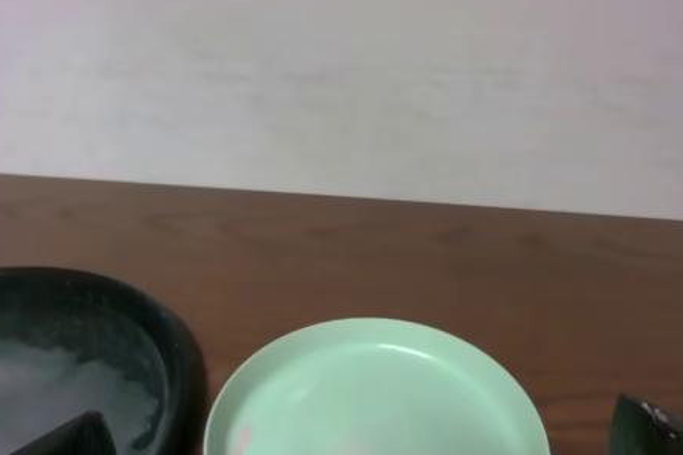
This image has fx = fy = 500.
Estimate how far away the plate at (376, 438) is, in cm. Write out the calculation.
Actual size ≈ 19.3 cm
Opposite edges: (206, 430), (544, 430)
Apparent size = 544 - 206 = 338 px
Distance from the camera = focal length × actual size / apparent size = 500 × 19.3 / 338 = 28.6 cm
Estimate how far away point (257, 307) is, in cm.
42.9
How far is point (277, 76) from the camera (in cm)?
58.1
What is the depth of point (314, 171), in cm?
62.9
